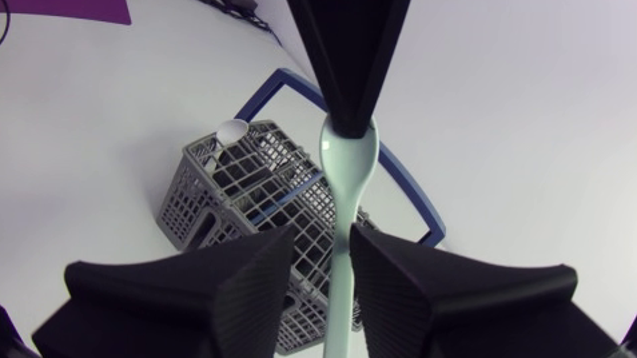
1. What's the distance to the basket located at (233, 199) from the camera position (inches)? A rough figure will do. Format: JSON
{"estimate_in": 10}
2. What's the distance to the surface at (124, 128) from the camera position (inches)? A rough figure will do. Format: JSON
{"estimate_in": 14}
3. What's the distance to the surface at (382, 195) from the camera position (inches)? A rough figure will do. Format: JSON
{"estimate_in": 28}
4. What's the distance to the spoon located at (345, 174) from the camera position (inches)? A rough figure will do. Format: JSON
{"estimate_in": 5}
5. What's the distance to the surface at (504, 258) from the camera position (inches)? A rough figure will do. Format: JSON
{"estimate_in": 26}
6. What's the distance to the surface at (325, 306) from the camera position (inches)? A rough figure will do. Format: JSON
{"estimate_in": 9}
